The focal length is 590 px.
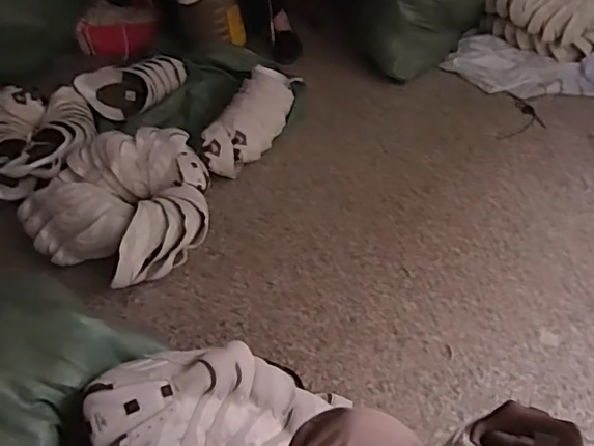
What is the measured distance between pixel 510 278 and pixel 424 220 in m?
0.227

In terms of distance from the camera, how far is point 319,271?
119.9cm

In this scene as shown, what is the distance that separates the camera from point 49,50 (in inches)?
72.40

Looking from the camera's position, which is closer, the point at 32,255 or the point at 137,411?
the point at 137,411

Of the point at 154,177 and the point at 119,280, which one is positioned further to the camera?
the point at 154,177

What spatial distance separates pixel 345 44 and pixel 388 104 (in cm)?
54.2

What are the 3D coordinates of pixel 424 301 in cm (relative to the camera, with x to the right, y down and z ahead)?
(24.5, 15.0, 112.3)

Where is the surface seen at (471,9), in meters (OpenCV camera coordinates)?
(0.507, -0.620, 1.702)

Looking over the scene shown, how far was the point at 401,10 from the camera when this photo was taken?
164.0 cm

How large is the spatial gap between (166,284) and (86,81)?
710mm

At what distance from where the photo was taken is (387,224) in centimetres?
128.2

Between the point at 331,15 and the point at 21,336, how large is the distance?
1.626 meters

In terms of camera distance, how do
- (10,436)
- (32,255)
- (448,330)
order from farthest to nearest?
1. (32,255)
2. (448,330)
3. (10,436)

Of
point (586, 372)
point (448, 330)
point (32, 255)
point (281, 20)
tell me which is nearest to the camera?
point (586, 372)

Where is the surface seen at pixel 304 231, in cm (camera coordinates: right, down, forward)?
(1.6, 1.9, 128.6)

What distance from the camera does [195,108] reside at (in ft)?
5.411

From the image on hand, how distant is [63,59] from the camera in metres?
1.875

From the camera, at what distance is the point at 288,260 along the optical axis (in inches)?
48.07

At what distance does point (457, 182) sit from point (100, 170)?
82.8cm

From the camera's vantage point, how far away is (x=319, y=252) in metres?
1.238

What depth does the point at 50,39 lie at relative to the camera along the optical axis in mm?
1829

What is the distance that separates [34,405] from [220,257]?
55.6 cm
